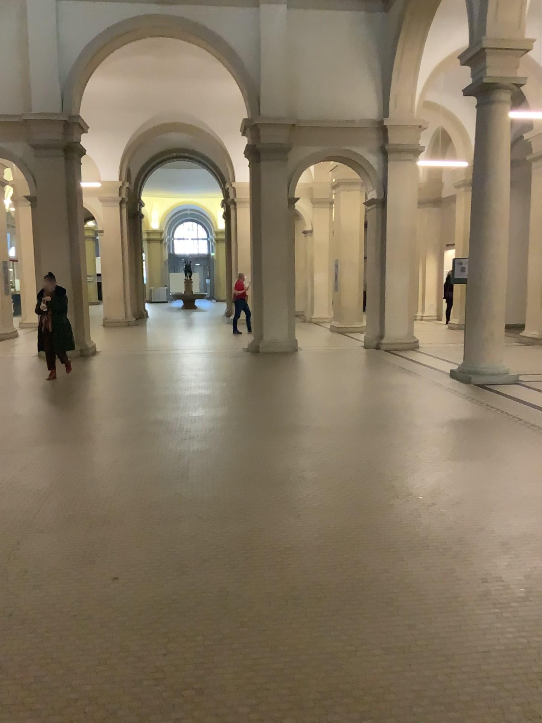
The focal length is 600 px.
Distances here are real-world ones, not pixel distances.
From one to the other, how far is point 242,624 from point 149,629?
1.36 feet

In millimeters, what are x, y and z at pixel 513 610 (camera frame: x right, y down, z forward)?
(1146, 1204, 2816)

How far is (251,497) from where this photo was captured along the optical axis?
4238mm

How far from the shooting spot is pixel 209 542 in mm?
3523

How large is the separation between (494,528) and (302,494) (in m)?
1.30

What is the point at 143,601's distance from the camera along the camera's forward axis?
2.89 metres

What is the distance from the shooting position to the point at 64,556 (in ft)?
11.0

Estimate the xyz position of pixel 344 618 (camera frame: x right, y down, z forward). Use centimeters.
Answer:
(34, 121, 274)

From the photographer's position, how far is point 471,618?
274 centimetres

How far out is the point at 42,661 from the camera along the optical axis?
8.09 feet

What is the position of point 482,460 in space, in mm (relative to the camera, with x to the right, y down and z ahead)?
(1751, 878, 4930)

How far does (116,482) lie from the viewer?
178 inches

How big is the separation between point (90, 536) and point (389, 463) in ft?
8.01

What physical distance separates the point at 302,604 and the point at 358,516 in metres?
1.12

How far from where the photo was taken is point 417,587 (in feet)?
9.88

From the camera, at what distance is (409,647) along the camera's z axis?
2533 mm
